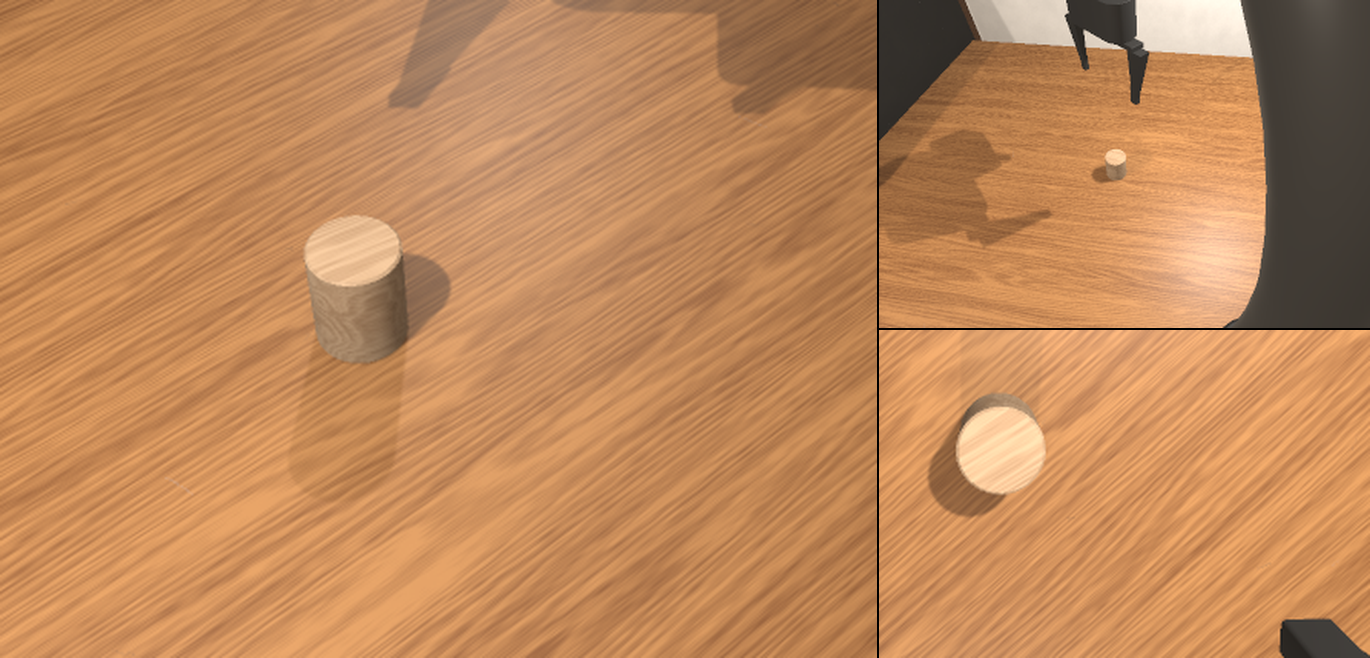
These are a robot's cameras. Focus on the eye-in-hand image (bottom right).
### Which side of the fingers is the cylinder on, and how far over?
left: 0.6 cm

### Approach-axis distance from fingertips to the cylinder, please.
around 15.5 cm

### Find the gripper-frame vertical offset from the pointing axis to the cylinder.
up: 0.3 cm

